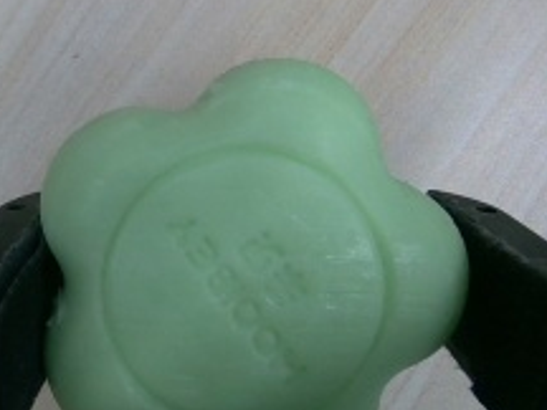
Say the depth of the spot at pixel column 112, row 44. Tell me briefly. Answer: 0.139 m or so.
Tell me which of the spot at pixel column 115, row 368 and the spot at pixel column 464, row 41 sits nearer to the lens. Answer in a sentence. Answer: Pretty sure it's the spot at pixel column 115, row 368.
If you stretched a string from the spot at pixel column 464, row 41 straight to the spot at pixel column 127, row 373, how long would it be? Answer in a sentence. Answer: That's roughly 0.122 m.
